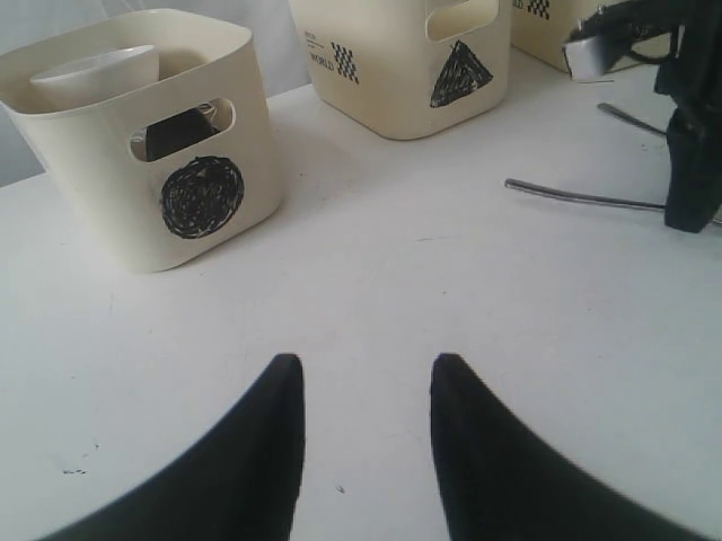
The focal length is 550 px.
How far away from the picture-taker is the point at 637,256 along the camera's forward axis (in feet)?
1.189

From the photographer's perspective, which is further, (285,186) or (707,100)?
(285,186)

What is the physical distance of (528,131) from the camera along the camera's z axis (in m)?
0.526

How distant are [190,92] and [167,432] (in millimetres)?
211

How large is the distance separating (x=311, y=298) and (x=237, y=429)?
0.296m

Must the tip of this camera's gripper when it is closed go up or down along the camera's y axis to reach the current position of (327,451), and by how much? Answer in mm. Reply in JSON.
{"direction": "down", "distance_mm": 73}

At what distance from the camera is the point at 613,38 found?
1.029 feet

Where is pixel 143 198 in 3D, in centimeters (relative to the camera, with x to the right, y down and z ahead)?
(-15.0, -3.3, 38.8)

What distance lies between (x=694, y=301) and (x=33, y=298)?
46.8 centimetres

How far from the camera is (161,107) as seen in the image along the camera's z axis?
358 millimetres

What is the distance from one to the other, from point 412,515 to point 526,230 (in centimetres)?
22.6

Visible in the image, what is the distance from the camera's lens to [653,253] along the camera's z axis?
1.191 feet

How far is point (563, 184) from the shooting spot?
1.460ft

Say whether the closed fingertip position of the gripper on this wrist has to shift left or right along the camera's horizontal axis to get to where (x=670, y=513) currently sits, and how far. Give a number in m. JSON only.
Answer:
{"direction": "right", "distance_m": 0.034}

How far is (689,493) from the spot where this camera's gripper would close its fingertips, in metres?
0.195

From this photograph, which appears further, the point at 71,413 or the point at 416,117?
the point at 416,117

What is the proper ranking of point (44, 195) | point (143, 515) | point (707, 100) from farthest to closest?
1. point (44, 195)
2. point (707, 100)
3. point (143, 515)

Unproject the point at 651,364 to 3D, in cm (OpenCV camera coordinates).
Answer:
(15.3, 6.2, 29.3)

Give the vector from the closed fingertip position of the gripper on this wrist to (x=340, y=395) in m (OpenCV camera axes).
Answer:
(-0.012, 0.052, 0.192)

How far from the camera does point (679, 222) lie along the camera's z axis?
1.181ft

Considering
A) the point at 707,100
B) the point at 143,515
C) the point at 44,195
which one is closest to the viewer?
the point at 143,515

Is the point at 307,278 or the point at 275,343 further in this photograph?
the point at 307,278

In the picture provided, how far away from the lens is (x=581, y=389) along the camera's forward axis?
0.287 m

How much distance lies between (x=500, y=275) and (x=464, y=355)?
2.95 inches

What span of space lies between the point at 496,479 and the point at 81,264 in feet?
1.520

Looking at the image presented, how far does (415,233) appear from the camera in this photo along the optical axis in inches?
16.73

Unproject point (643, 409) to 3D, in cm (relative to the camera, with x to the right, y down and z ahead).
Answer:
(13.8, 8.0, 27.3)
